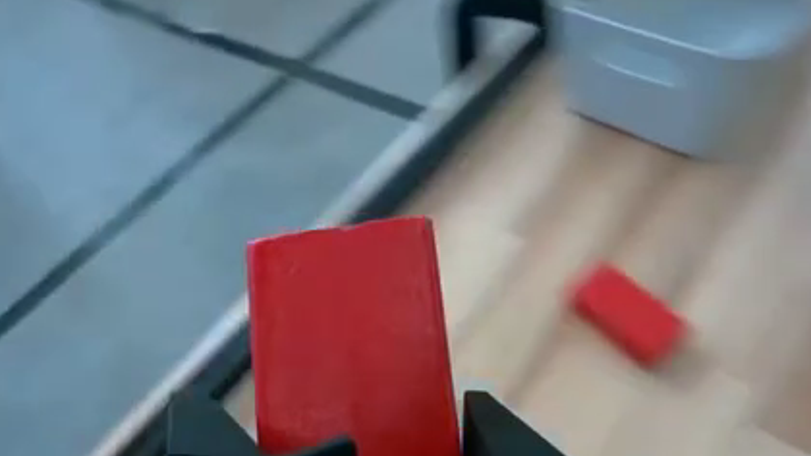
the red block seen at (634, 317) grasp width ... 0.032 m
the red block seen at (634, 317) max extent ... 0.059 m
